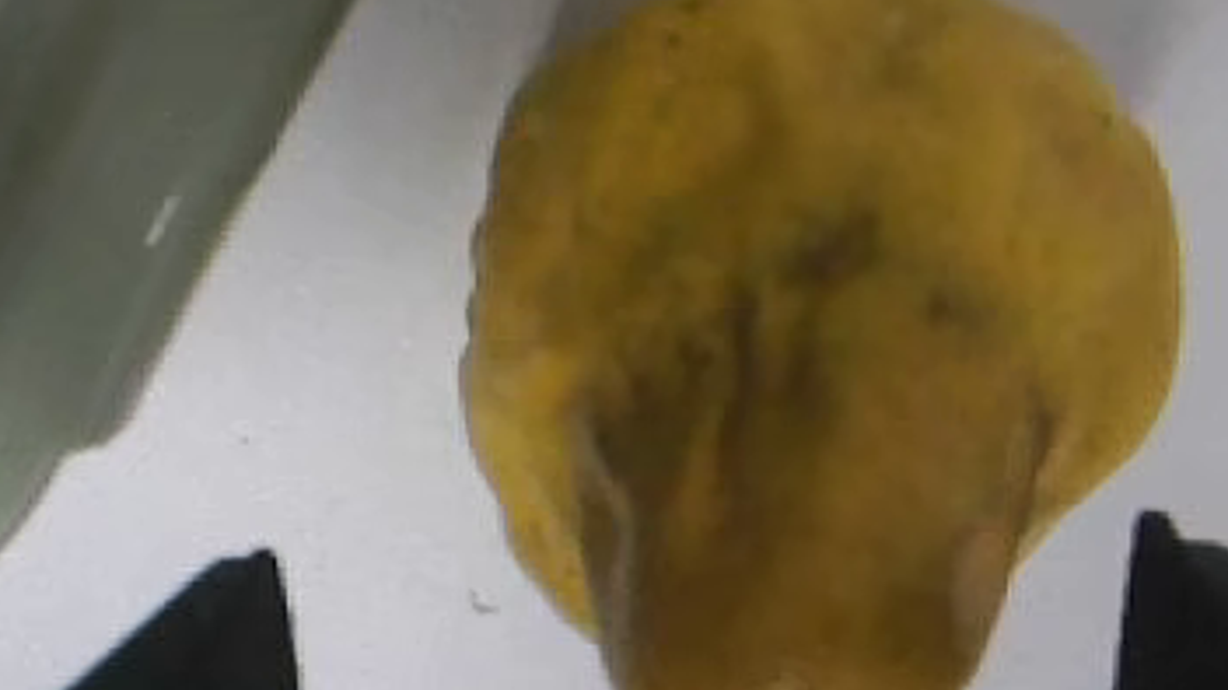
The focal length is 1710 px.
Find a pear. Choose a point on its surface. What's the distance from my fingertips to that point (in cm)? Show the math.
Where the fingertips would meet: pixel (715, 661), depth ~ 12.1 cm
Pear: pixel (813, 327), depth ~ 13.3 cm
Ahead = object depth - fingertip depth = 13.3 - 12.1 = 1.2 cm
Right of the fingertips ~ 0.7 cm
Down from the fingertips ~ -2.3 cm
Straight-line distance = sqrt(ahead**2 + right**2 + down**2) = sqrt(1.2**2 + 0.7**2 + (-2.3)**2) = 2.7 cm
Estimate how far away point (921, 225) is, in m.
0.139
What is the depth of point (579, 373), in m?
0.145
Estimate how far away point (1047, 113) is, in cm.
14.9
